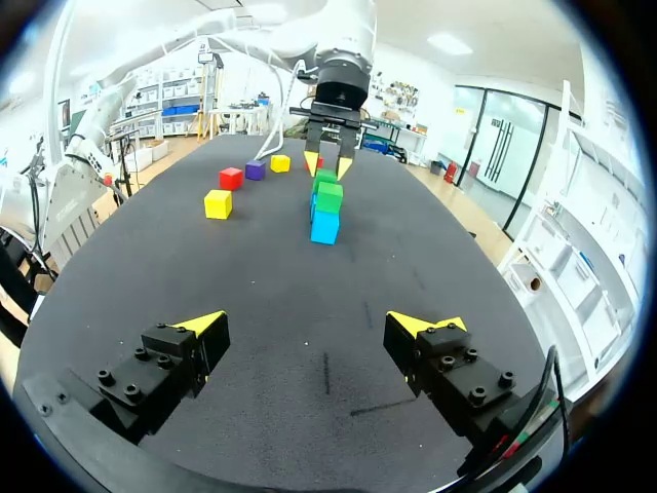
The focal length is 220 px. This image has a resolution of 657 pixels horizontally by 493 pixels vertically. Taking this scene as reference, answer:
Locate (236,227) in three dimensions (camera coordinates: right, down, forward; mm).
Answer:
(-101, -15, 269)

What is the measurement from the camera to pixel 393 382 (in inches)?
5.48

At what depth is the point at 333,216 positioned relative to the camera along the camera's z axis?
25.9 cm

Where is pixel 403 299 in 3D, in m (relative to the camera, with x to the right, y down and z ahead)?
(0.097, 0.065, 0.215)

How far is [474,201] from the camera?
3366 millimetres

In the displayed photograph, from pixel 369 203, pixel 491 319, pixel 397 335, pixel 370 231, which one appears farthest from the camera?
pixel 369 203

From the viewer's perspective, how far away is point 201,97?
3.18 metres

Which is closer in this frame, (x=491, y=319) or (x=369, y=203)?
(x=491, y=319)

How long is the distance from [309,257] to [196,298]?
0.429 ft

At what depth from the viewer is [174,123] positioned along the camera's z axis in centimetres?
347.5

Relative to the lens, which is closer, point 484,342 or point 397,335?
point 397,335

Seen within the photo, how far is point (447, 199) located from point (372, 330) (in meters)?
3.50

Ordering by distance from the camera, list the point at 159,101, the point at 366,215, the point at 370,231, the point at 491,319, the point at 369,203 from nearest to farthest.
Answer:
the point at 491,319
the point at 370,231
the point at 366,215
the point at 369,203
the point at 159,101

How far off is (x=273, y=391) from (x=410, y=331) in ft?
0.36

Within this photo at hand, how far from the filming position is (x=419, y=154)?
14.224 feet

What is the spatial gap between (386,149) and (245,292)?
14.694 feet

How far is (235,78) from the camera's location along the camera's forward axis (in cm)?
322.0

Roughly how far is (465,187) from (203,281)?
4885 millimetres

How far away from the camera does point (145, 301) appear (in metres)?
0.15

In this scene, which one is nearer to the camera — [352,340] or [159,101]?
[352,340]

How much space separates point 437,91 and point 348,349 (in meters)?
5.45

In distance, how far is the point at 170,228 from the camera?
24.2 centimetres

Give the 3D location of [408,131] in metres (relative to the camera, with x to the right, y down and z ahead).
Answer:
(1.984, -2.272, 3.894)
